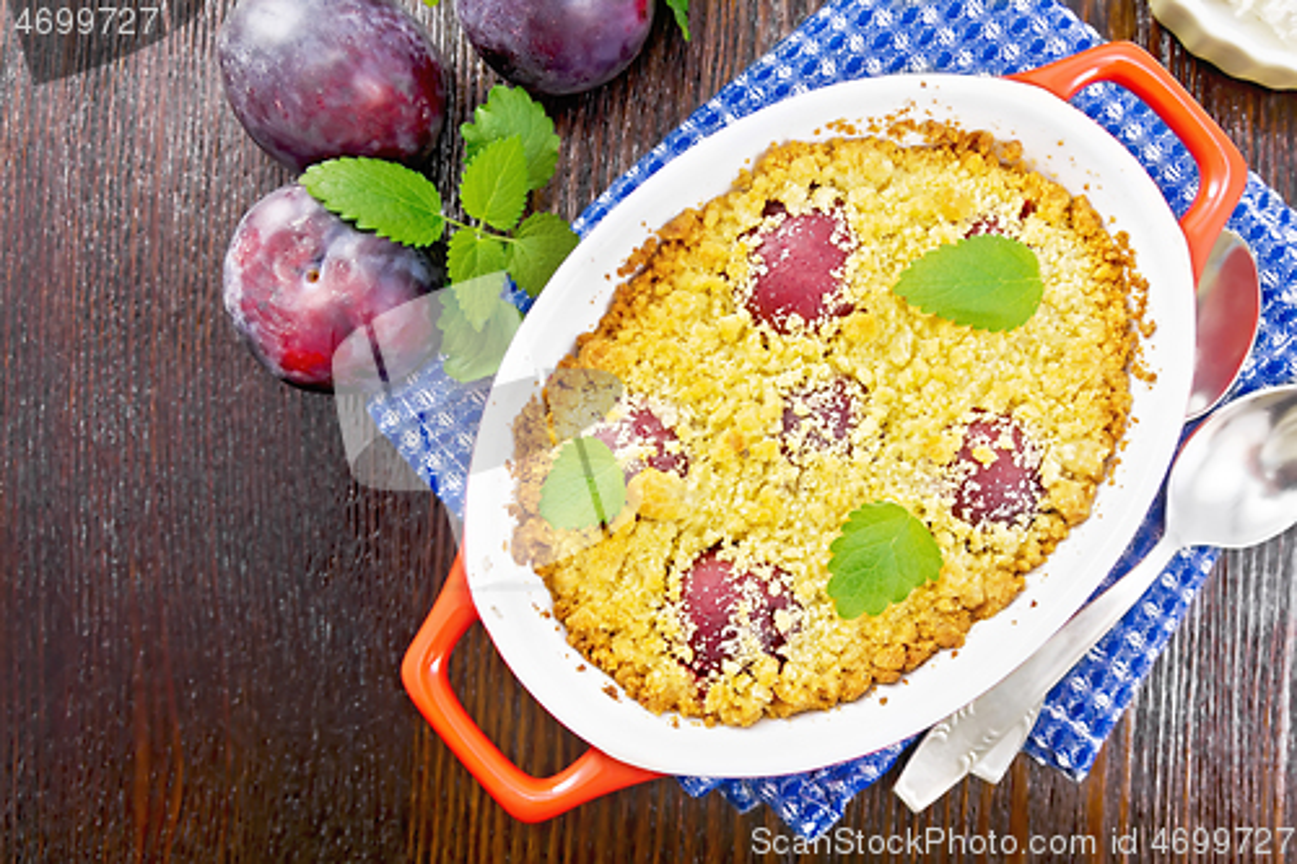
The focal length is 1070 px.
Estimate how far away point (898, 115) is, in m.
0.27
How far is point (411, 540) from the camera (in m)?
0.31
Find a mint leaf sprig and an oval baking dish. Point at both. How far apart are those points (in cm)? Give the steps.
Mint leaf sprig: at (475, 240), depth ~ 27.6 cm
Oval baking dish: at (994, 636), depth ~ 26.0 cm
Gap in the image plane ~ 16.2 cm
Depth gap = 27.6 - 26.0 = 1.6 cm
Straight-line distance = sqrt(gap in the image plane**2 + depth gap**2) = sqrt(16.2**2 + 1.6**2) = 16.3 cm
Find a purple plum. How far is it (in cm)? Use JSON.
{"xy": [325, 297], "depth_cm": 27.3}
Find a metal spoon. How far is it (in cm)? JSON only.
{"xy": [1204, 393], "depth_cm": 28.3}
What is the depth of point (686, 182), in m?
0.26
